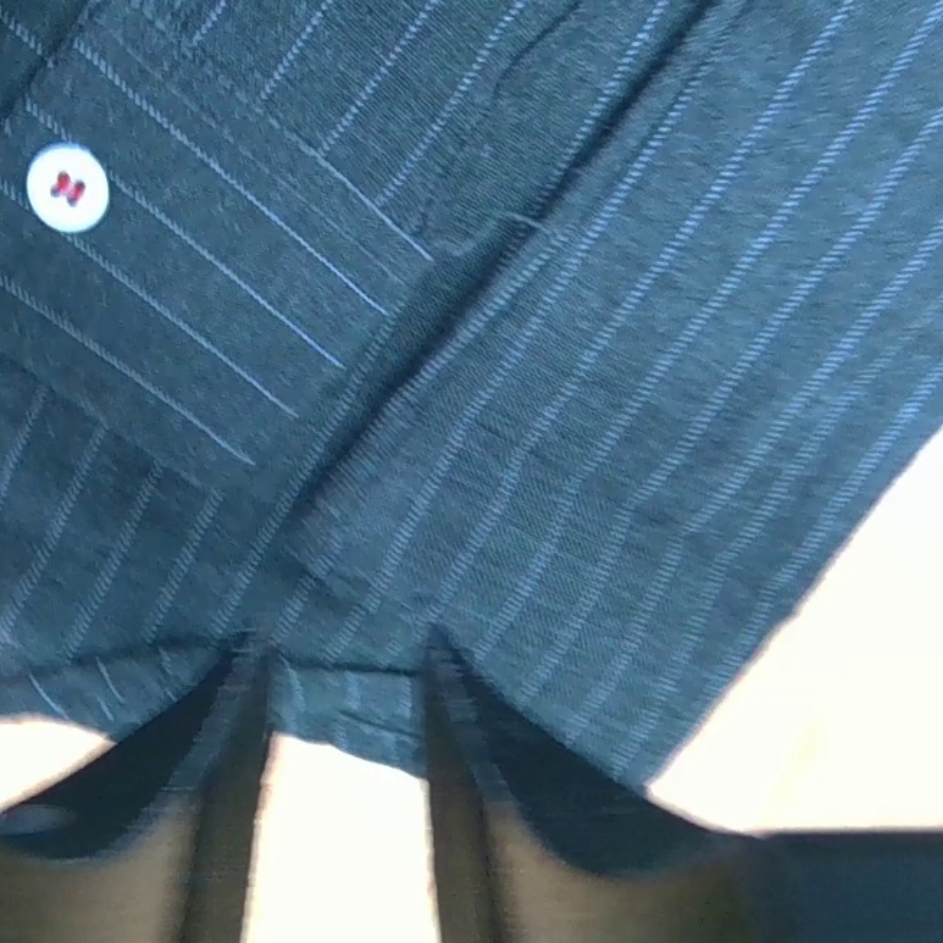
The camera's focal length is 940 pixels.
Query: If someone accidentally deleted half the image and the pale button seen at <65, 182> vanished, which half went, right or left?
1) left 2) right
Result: 1) left
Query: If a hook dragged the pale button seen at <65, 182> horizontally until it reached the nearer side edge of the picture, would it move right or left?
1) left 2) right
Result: 1) left
